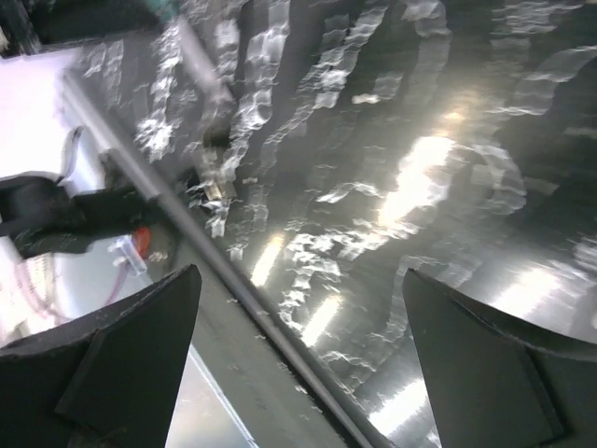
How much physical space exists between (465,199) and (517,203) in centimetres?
2.6

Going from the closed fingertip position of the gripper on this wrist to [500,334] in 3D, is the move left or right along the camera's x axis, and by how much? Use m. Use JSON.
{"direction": "right", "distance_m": 0.046}

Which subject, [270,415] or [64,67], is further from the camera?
[64,67]

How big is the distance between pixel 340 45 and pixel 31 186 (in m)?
0.34

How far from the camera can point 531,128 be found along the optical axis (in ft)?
0.59

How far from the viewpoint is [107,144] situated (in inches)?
20.68

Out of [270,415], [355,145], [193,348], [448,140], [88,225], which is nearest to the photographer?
[448,140]

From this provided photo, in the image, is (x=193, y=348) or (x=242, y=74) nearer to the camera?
(x=242, y=74)

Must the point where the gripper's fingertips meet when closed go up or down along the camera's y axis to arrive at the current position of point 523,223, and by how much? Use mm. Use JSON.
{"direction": "up", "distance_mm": 22}

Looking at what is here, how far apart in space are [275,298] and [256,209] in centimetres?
8.3

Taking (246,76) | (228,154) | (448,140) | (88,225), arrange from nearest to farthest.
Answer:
(448,140)
(246,76)
(228,154)
(88,225)

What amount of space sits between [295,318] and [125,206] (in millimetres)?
267

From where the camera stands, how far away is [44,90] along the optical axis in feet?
1.95

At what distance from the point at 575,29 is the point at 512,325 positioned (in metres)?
0.15

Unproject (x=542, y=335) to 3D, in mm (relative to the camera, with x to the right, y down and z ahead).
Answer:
(53, 24, 80)

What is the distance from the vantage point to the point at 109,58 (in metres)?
0.48

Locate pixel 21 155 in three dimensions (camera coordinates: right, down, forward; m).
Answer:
(-0.493, -0.128, 0.635)

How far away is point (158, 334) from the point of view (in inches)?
4.24

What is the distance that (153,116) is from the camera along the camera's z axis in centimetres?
42.8

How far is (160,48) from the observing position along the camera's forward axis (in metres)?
0.39

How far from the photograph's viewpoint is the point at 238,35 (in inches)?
12.16

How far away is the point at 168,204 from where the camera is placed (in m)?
0.44

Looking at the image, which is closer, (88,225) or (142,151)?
(88,225)

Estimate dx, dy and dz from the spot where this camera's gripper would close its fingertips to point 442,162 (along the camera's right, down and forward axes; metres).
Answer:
(0.084, -0.057, 0.064)

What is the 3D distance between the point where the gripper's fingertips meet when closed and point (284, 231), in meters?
0.17

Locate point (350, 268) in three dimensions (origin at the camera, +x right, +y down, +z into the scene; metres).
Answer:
(0.036, 0.030, 0.273)

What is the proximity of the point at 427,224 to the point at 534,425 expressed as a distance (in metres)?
0.17
